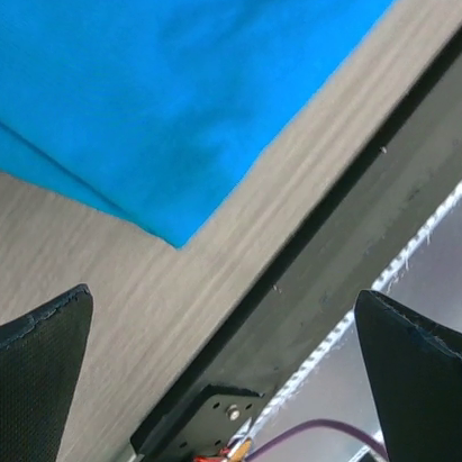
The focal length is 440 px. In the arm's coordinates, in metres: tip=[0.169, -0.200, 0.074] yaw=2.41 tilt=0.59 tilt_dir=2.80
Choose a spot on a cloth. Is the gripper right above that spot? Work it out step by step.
Cloth: pixel (129, 91)
Spot straight below the gripper: (169, 227)
Error right in the picture ≈ -0.008 m
Error up in the picture ≈ 0.055 m
Picture right, in the arm's axes = (cos(yaw), sin(yaw)) = (cos(2.41), sin(2.41)) = (-0.744, 0.668)
Picture up, in the arm's axes = (-sin(yaw), cos(yaw)) = (-0.668, -0.744)
Move = error right * picture right + error up * picture up = -0.008 * (-0.744, 0.668) + 0.055 * (-0.668, -0.744) = (-0.031, -0.046) m
New position = tip + move = (0.169, -0.200) + (-0.031, -0.046) = (0.138, -0.246) m
Distance to move = sqrt((-0.031)^2 + (-0.046)^2) = 0.055 m
Lined up (within 0.02 m)? 0.055 >= 0.02, so no
